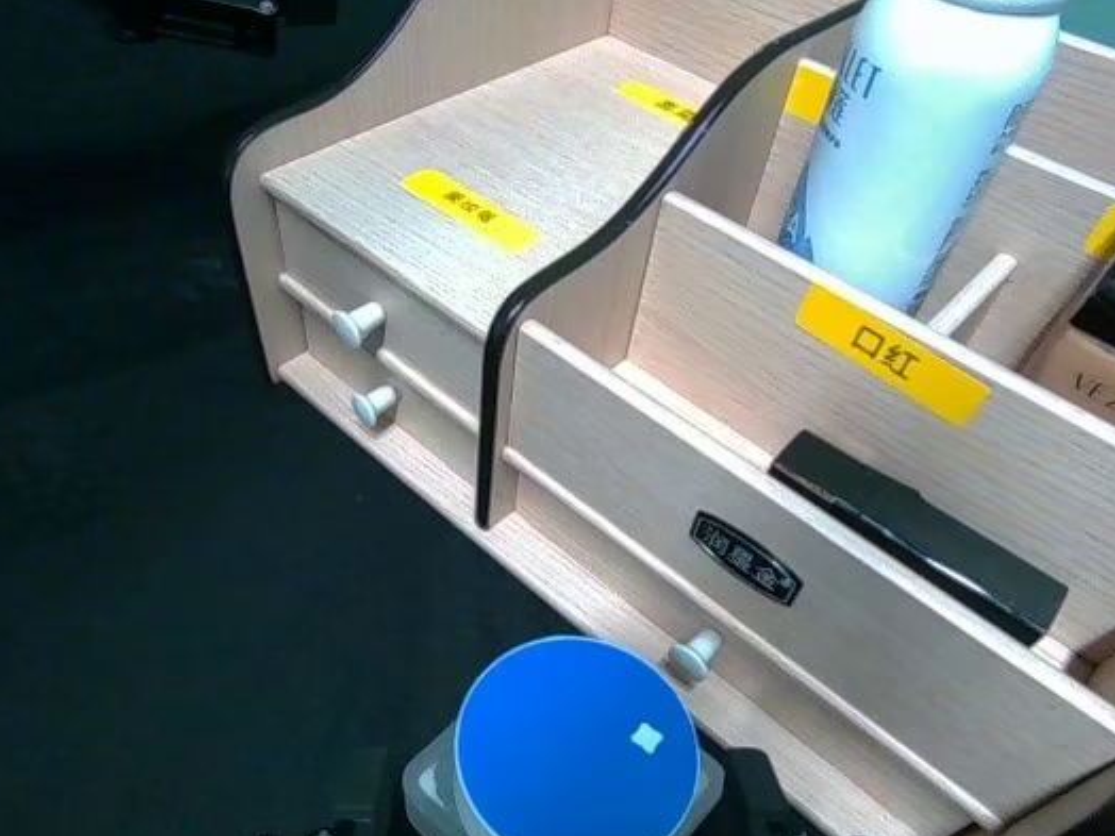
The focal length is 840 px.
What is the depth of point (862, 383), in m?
0.216
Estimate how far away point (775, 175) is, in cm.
26.8
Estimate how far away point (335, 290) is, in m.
0.272
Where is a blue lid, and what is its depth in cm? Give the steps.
Location: (577, 741)
Opposite edges: (456, 754), (699, 754)
Apparent size = 699 - 456 = 243 px
Actual size ≈ 5.3 cm
Depth = focal length * actual size / apparent size = 840 * 5.3 / 243 = 18.3 cm
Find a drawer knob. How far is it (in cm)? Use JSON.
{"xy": [690, 656], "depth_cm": 23.1}
